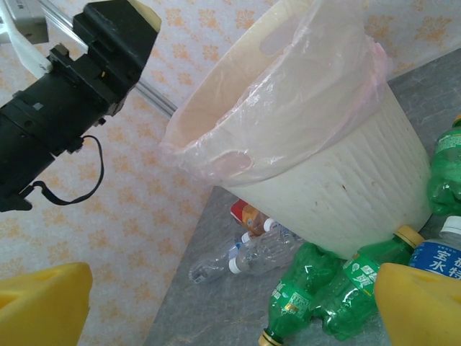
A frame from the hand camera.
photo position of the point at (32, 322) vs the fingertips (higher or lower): Lower.
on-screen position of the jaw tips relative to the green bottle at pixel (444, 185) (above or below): Below.
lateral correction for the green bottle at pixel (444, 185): Right.
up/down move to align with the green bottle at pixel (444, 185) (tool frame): Down 80mm.
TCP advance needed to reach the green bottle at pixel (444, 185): 207mm.
